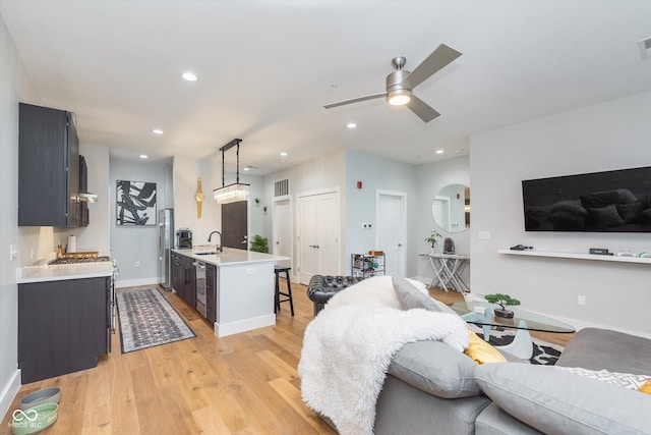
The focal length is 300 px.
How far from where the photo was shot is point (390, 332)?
1401 mm

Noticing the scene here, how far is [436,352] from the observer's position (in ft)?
4.14

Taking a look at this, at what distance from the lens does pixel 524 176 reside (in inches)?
161

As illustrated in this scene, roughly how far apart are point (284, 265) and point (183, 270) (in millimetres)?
2678

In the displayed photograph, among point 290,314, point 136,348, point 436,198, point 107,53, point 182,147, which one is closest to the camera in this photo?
point 107,53

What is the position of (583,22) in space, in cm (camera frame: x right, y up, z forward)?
(179, 135, 208)

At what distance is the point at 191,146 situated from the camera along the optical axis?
5.19 metres

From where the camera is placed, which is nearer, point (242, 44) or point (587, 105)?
point (242, 44)

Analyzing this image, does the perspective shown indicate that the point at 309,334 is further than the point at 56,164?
No

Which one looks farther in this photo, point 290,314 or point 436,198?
point 436,198

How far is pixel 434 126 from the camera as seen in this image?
421cm

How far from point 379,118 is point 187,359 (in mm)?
3497

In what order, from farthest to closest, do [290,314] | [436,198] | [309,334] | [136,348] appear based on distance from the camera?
1. [436,198]
2. [290,314]
3. [136,348]
4. [309,334]

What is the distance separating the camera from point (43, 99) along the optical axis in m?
3.31

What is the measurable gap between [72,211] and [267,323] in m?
2.39

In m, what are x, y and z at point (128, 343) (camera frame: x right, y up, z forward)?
(-2.16, -1.38, 3.29)

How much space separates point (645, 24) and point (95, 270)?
4897 millimetres

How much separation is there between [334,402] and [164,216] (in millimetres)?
5525

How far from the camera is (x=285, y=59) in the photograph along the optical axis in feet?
8.30

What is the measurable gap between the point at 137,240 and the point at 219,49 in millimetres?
5450

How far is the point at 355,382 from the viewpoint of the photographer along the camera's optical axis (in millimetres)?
1493

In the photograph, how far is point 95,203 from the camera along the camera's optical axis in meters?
5.21

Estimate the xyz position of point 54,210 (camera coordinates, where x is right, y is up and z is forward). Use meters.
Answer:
(-2.29, 0.06, 2.54)
